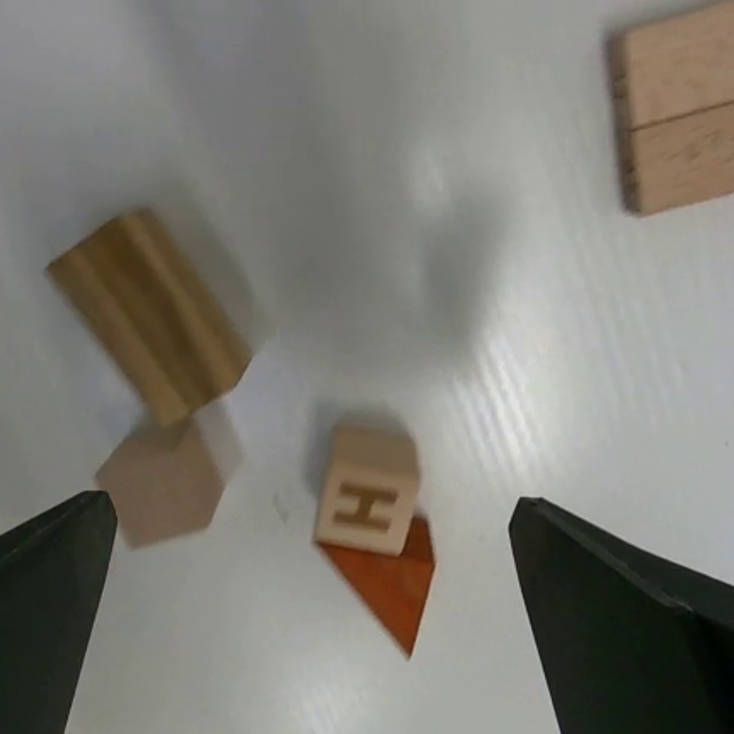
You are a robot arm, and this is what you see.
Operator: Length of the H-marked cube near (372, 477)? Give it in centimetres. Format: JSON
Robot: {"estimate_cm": 4.1}
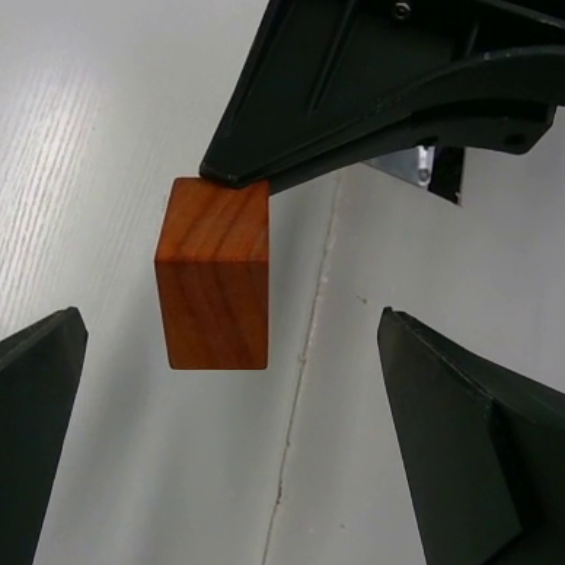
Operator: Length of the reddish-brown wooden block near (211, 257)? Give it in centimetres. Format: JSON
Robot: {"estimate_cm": 5.4}
